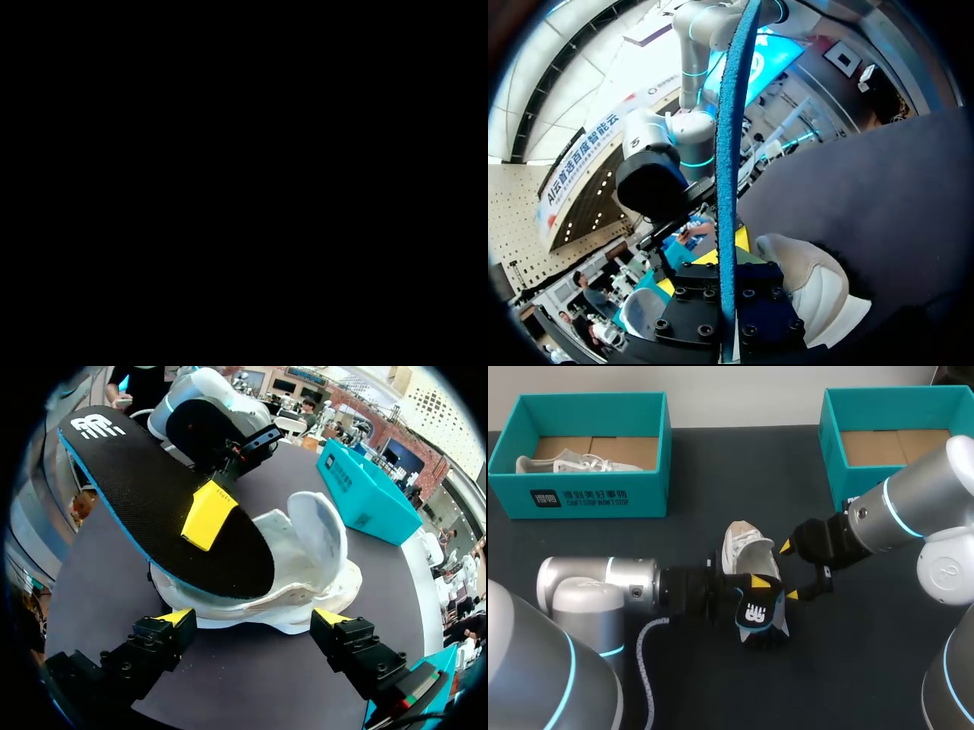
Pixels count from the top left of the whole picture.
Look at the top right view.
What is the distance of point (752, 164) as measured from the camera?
7.098 ft

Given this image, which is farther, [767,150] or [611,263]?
[611,263]

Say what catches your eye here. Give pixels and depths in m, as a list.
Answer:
- shoe (811, 282): 0.073 m
- insole (729, 152): 0.050 m

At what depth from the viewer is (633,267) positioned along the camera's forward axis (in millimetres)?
4427

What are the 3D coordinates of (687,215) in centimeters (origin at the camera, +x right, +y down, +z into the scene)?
(-5.2, 3.6, 19.2)

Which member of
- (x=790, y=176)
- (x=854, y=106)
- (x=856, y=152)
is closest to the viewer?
(x=856, y=152)

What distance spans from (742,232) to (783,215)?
247mm

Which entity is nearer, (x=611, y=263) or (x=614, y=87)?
(x=614, y=87)

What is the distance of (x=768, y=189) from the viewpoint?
634mm

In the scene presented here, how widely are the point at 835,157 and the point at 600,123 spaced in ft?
27.20

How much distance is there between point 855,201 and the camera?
18.7 cm

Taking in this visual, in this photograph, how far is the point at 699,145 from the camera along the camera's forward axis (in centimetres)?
31.6

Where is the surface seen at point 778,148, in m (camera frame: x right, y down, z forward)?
(0.519, -0.392, 1.627)

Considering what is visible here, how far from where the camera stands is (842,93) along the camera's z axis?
3.754ft

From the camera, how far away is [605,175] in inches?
207.89

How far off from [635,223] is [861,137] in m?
7.88

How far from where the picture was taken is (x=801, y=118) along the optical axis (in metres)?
2.70

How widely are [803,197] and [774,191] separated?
203mm
